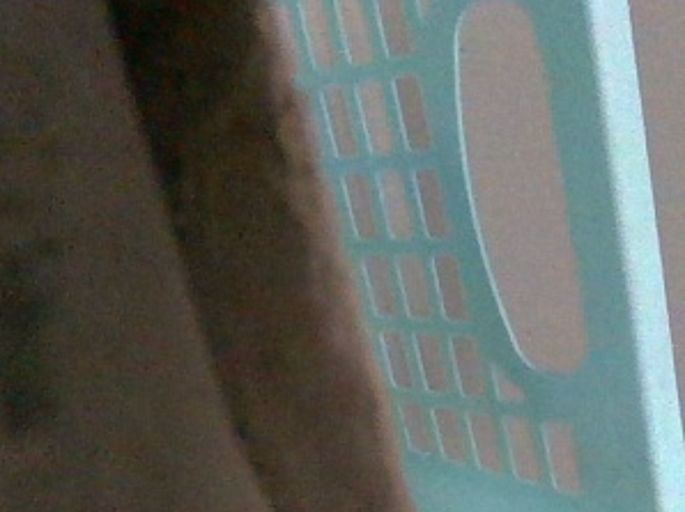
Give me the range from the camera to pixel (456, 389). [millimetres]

295 millimeters

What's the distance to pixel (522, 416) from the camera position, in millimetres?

283 millimeters

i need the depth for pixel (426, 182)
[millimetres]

276 millimeters

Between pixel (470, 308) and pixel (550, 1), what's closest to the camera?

Pixel (550, 1)

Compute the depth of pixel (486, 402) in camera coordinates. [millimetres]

290 millimeters

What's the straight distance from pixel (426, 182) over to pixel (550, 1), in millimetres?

68 millimeters

